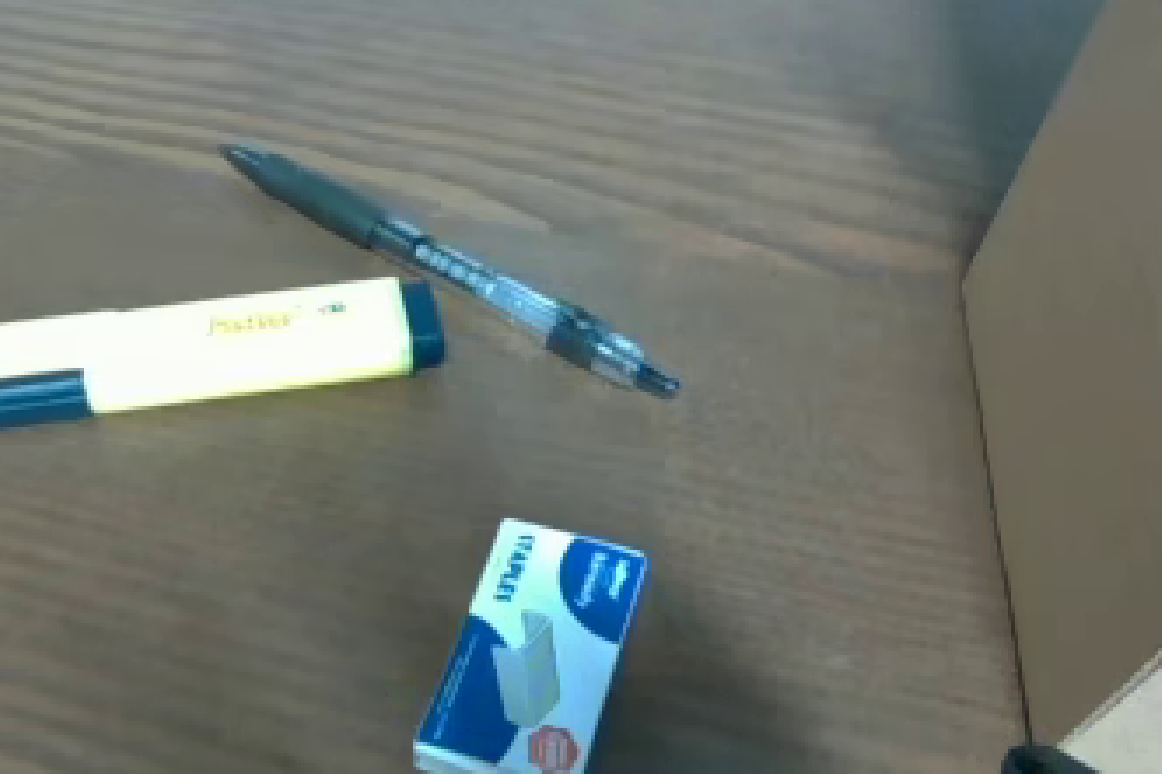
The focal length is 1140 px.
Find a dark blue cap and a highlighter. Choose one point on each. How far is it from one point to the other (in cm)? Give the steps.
Dark blue cap: pixel (26, 401), depth ≈ 25.6 cm
Highlighter: pixel (103, 362), depth ≈ 25.9 cm
Offset across the image ≈ 1.9 cm
Depth offset = 25.9 - 25.6 = 0.3 cm
Distance = sqrt(offset across the image^2 + depth offset^2) = sqrt(1.9^2 + 0.3^2) = 1.9 cm
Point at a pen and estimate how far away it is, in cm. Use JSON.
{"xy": [575, 334], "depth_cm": 27.9}
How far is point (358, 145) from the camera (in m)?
0.33
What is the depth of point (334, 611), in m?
0.24
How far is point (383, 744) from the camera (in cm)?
21.9
